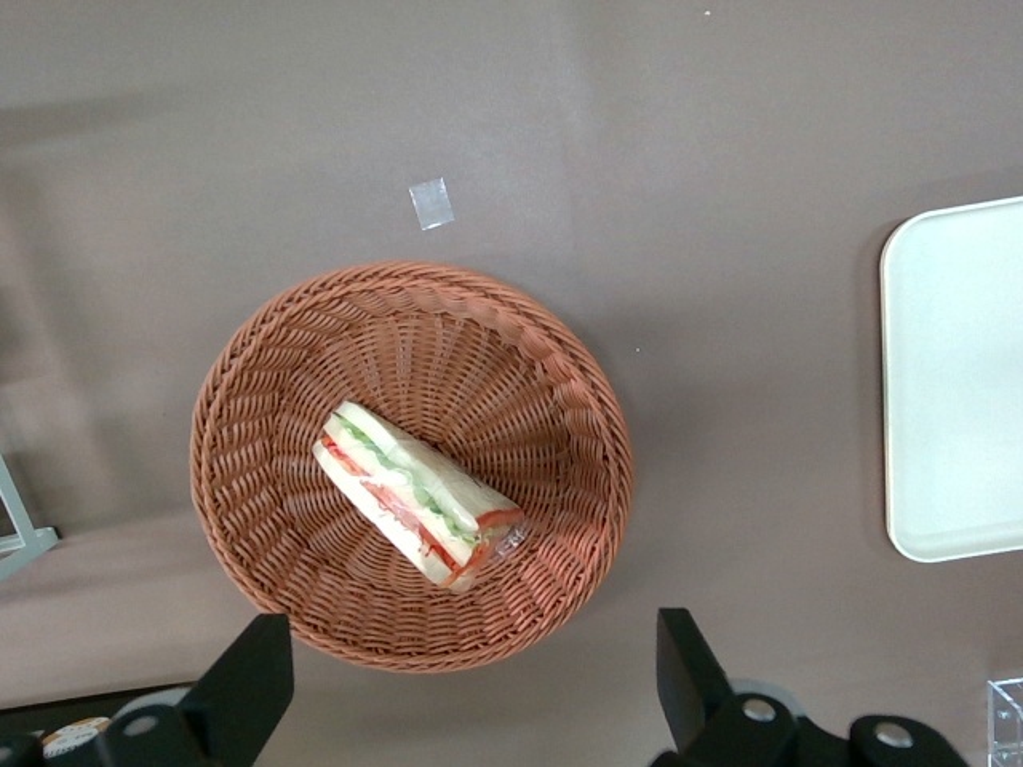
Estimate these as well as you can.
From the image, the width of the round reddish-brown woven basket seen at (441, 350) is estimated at 29.4cm.
